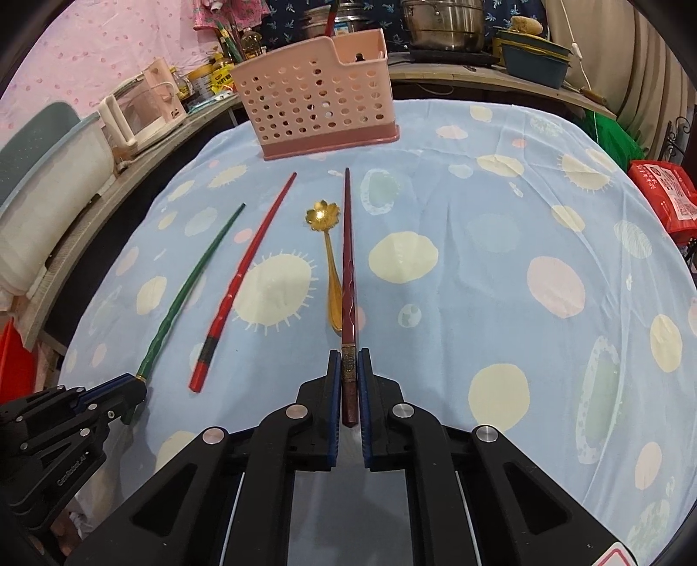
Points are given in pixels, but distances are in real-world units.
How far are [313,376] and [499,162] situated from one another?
264 millimetres

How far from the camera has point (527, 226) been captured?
17.0cm

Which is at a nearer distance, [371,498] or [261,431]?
[261,431]

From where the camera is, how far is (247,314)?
17.5 centimetres

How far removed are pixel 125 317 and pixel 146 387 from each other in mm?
102

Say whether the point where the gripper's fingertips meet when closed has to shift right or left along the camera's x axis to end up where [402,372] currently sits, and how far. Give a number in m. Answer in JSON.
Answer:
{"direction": "right", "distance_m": 0.026}

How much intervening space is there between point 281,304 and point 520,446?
164 mm

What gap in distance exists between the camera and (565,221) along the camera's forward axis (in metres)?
0.163

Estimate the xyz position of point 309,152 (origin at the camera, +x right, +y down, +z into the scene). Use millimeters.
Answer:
(-52, -177, 306)

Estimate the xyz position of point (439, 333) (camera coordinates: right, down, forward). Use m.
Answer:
(0.049, 0.022, 0.141)

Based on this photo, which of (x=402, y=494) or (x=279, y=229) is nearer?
(x=402, y=494)

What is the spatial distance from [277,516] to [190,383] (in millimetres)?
141

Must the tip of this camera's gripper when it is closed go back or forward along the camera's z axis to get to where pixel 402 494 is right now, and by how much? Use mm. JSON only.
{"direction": "back", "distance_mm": 33}

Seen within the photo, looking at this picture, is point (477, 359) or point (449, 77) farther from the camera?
point (449, 77)

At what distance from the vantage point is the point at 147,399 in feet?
0.480

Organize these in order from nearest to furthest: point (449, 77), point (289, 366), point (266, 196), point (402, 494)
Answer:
point (402, 494), point (289, 366), point (266, 196), point (449, 77)

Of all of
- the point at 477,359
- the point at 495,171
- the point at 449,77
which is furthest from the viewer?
the point at 449,77

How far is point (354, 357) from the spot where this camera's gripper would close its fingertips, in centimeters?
0.5

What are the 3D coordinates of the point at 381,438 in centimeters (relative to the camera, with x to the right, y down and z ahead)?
(0.9, 4.0, 6.7)

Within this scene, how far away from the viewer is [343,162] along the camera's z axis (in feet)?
0.889

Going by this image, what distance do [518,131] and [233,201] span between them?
0.368 m

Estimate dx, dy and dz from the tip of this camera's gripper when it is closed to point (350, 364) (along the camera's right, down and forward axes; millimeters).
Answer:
(-1, -2, 0)

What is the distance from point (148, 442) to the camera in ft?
0.412

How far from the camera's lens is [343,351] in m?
0.135

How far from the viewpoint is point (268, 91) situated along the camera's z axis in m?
0.243

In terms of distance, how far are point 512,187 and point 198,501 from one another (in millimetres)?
278

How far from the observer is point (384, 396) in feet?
0.281
